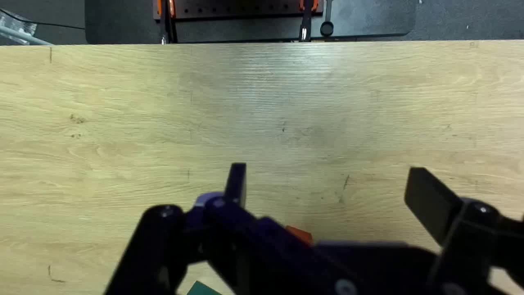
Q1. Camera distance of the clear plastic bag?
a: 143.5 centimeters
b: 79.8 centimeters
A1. a

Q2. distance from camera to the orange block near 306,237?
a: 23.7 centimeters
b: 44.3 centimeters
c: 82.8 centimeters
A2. b

